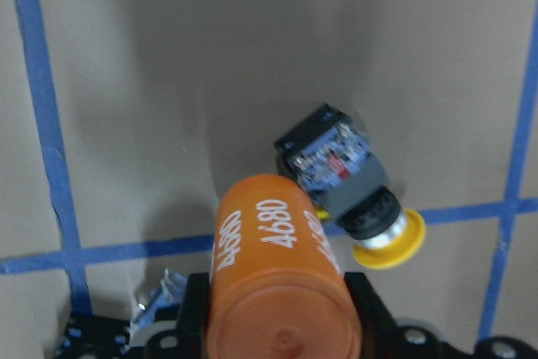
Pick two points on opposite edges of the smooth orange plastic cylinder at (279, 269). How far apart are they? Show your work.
True size: about 4.1 cm
Opposite edges: (211, 269), (338, 269)
Apparent size = 338 - 211 = 127 px
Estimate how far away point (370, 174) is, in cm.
19.0
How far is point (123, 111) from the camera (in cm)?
19.4
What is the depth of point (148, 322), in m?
0.20
